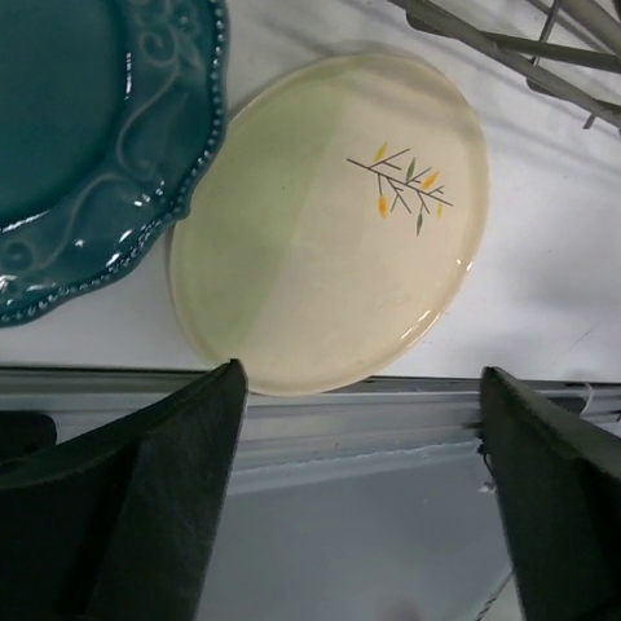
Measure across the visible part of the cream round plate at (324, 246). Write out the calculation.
Physical span ~ 20.9 cm
Opposite edges: (251, 385), (419, 61)
Apparent span = sqrt((419 - 251)**2 + (385 - 61)**2) = 365 px
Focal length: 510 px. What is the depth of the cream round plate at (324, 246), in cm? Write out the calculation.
Distance = focal length * physical span / apparent span = 510 * 20.9 / 365 = 29.2 cm
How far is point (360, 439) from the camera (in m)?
0.426
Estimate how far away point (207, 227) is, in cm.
24.8
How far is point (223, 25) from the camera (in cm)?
18.6
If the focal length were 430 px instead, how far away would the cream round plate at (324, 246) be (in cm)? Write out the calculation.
Distance = focal length * physical span / apparent span = 430 * 20.9 / 365 = 24.6 cm
